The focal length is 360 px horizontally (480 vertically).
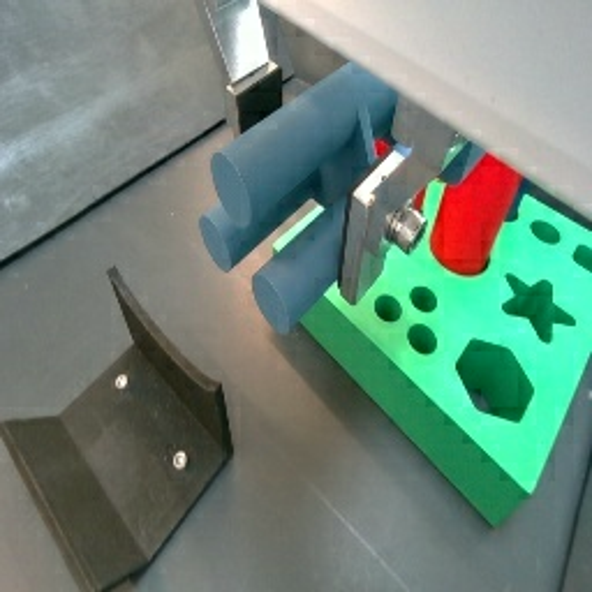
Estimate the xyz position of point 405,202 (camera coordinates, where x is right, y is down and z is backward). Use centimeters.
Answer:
(3.7, -2.3, -11.6)

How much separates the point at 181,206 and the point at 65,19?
0.706ft

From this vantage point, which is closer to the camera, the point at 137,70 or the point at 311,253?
the point at 311,253

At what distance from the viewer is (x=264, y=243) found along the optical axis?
1.299ft

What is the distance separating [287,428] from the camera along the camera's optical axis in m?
0.29

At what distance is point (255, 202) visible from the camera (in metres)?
0.11

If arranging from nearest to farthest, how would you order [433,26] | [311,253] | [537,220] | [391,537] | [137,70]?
1. [433,26]
2. [311,253]
3. [391,537]
4. [537,220]
5. [137,70]

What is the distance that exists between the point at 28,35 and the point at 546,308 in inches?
22.23

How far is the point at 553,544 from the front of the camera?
0.24m

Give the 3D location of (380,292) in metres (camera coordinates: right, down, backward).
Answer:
(0.074, -0.002, -0.294)

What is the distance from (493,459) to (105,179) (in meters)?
0.44

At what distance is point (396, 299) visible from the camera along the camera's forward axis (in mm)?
291

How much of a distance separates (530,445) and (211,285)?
0.921 ft

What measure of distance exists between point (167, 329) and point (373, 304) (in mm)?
187

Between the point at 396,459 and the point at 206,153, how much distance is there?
37.1 cm

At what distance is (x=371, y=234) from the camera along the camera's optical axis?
0.12 meters

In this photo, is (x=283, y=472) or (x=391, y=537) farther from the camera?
(x=283, y=472)

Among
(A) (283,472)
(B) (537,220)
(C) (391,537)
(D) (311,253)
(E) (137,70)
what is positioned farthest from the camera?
(E) (137,70)

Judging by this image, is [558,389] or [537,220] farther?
[537,220]

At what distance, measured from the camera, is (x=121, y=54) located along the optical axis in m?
0.45

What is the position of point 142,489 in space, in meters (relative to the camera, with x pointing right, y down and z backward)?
(-0.104, 0.103, -0.254)

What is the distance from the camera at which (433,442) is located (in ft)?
0.86

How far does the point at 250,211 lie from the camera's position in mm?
114
